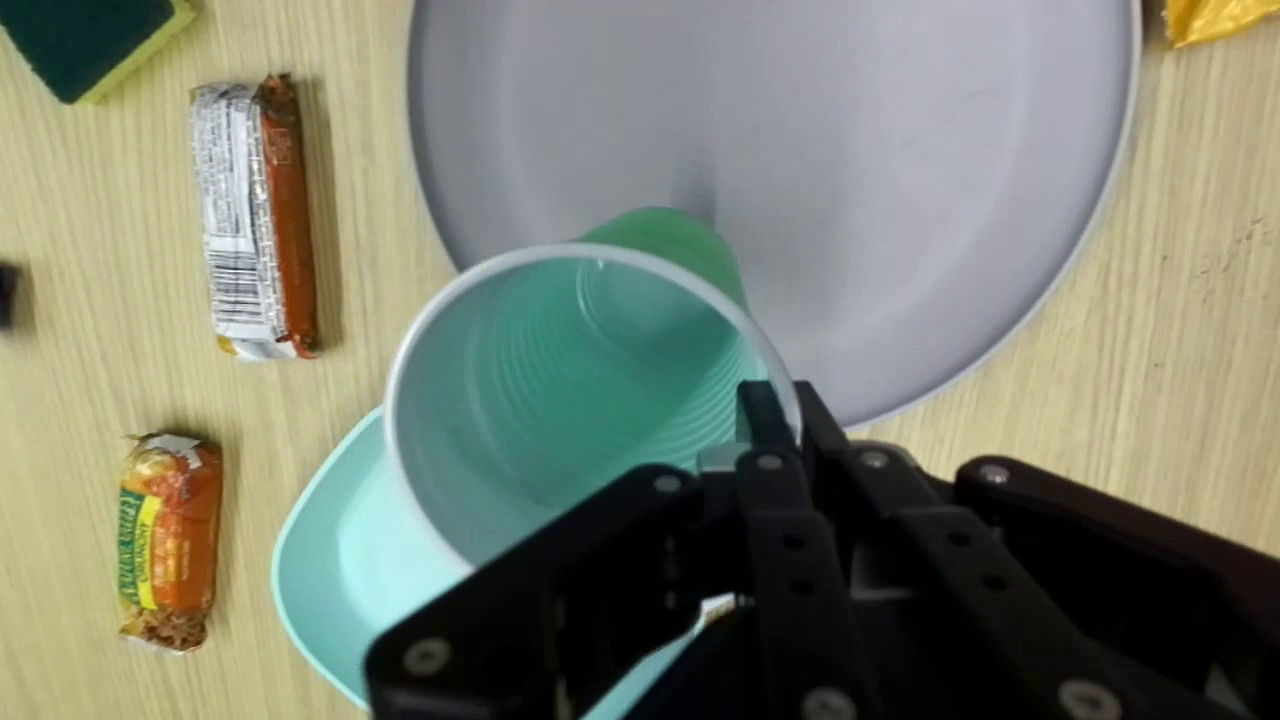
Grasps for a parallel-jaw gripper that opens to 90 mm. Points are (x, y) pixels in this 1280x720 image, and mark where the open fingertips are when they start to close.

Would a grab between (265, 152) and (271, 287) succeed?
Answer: No

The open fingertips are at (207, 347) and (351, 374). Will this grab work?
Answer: No

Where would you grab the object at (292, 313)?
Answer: [[193, 243], [350, 203]]

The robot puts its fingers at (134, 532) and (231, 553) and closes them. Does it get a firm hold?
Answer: Yes

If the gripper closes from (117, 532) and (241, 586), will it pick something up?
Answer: Yes

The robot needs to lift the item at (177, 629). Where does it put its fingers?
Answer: [[108, 520], [259, 553]]

